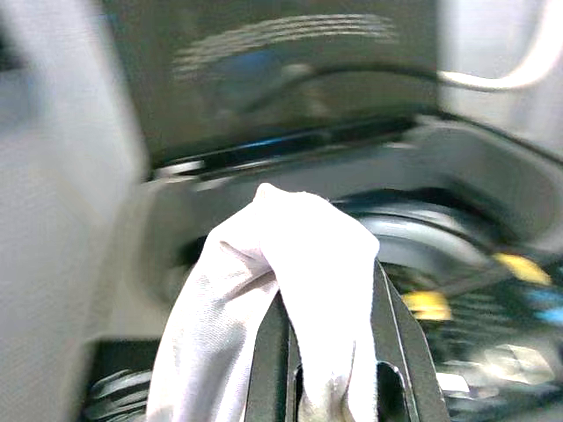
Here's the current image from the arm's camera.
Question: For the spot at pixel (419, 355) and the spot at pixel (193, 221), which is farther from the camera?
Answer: spot at pixel (193, 221)

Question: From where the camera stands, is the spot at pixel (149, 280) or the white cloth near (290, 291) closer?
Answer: white cloth near (290, 291)

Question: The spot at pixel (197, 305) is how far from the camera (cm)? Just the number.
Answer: 10.1

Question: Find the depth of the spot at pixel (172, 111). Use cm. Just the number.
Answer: 45.9

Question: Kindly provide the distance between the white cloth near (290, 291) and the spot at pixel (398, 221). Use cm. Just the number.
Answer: 48.4

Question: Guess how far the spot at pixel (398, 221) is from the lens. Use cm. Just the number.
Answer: 52.6

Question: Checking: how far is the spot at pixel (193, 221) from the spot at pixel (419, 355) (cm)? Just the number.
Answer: 42.7

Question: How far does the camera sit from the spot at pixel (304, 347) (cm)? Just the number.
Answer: 6.5

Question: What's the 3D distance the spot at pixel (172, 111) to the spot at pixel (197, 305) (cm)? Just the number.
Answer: 40.7

